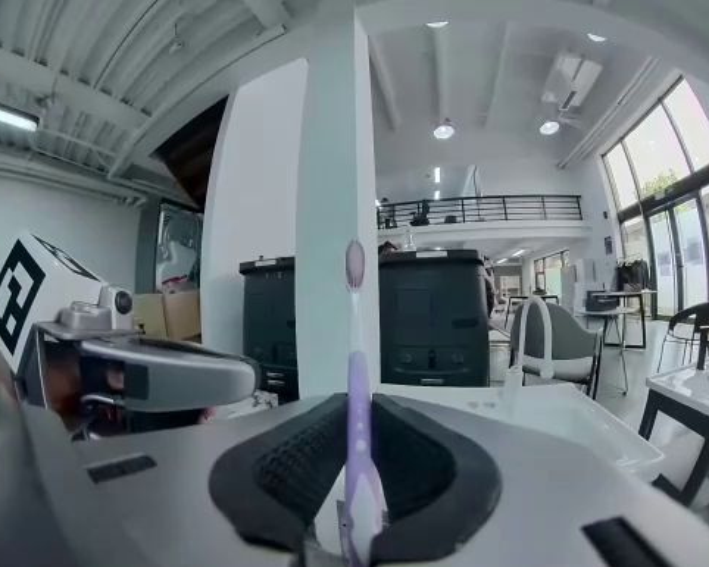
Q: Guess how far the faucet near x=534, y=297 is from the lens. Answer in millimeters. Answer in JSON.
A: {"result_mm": 483}
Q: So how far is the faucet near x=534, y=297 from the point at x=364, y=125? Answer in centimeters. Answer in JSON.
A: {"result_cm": 79.6}
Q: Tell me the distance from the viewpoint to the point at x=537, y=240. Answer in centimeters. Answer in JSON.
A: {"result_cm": 479.0}
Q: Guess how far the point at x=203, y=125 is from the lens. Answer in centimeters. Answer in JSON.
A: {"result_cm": 155.9}
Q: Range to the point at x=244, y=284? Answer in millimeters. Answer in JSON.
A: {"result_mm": 1154}
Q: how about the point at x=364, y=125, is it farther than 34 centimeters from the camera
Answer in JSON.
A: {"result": true}
